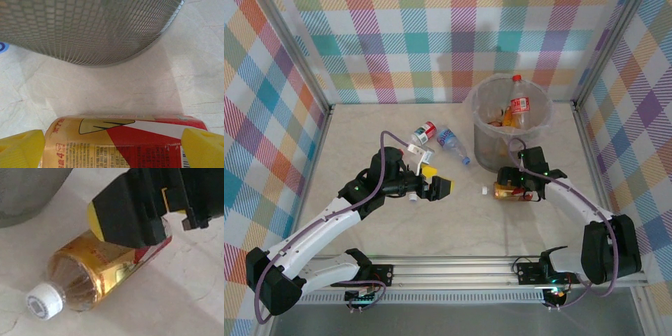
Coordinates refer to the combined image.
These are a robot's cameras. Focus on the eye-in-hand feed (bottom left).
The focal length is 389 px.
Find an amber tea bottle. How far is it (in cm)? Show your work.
Location: (87, 275)
Edges: (73, 239), (113, 288)
Apparent size = √((113 − 73)² + (288 − 239)²) = 63 px
Physical size ≈ 6.1 cm
Distance from the camera = focal length × physical size / apparent size = 389 × 6.1 / 63 = 37.7 cm
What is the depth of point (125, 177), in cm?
29.3
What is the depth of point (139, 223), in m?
0.301
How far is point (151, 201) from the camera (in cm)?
29.5
